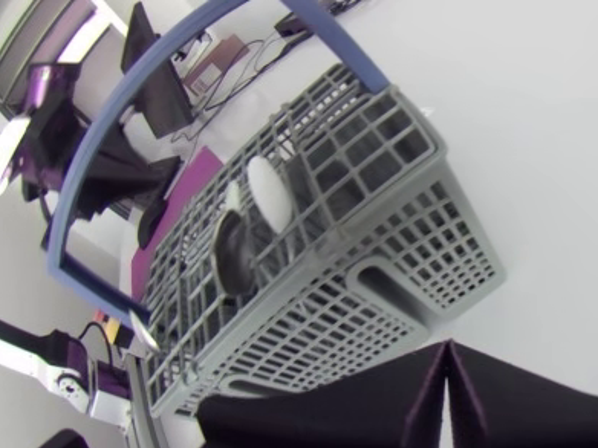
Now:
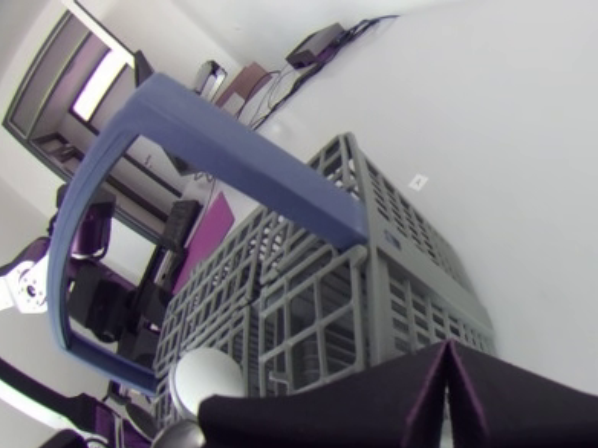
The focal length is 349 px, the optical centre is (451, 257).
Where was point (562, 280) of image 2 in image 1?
[557, 175]
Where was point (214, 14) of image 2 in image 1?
out of view
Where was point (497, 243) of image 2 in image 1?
[500, 152]
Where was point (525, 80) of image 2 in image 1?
[518, 42]
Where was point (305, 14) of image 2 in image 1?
out of view
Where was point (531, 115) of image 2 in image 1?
[524, 66]
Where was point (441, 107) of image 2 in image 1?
[442, 60]
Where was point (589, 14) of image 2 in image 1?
out of view
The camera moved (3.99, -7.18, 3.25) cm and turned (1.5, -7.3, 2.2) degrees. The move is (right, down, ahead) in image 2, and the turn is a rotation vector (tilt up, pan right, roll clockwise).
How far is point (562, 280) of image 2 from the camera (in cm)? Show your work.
In image 1: (557, 175)
Lens distortion: too large to triangulate
Depth by eye ≈ 20.1 cm
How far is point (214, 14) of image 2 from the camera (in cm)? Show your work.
In image 1: out of view, so can't triangulate
Depth by eye ≈ 122.4 cm
